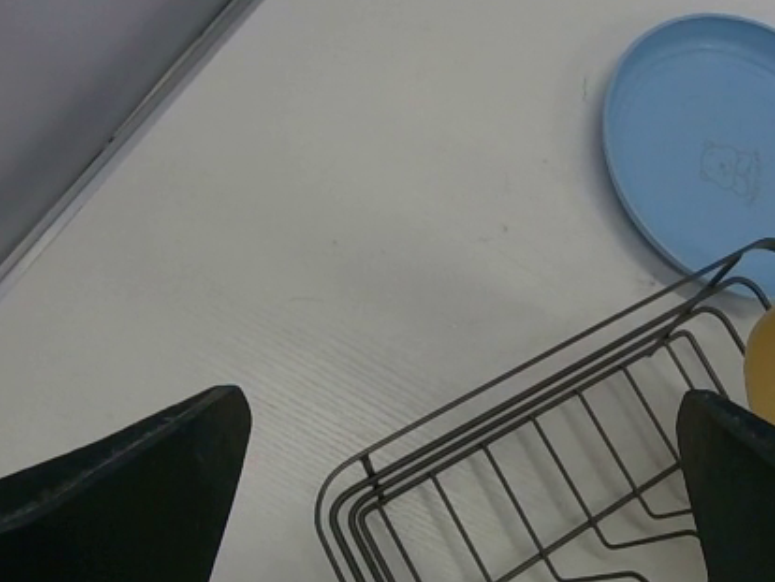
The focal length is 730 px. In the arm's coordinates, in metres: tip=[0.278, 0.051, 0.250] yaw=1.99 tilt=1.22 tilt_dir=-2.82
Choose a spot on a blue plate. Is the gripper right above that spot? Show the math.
Blue plate: pixel (736, 137)
Spot straight below the gripper: (356, 497)
Gap right in the picture: about 0.232 m
Gap up in the picture: about 0.238 m
Picture right, in the arm's axes = (cos(yaw), sin(yaw)) = (cos(1.99), sin(1.99)) = (-0.407, 0.913)
Picture up, in the arm's axes = (-sin(yaw), cos(yaw)) = (-0.913, -0.407)
Move = gap right * picture right + gap up * picture up = 0.232 * (-0.407, 0.913) + 0.238 * (-0.913, -0.407) = (-0.312, 0.115) m
Target = tip + move = (0.278, 0.051) + (-0.312, 0.115) = (-0.034, 0.166) m
Length of the move = sqrt((-0.312)^2 + 0.115^2) = 0.333 m
Lined up (within 0.02 m)? 0.333 >= 0.02, so no
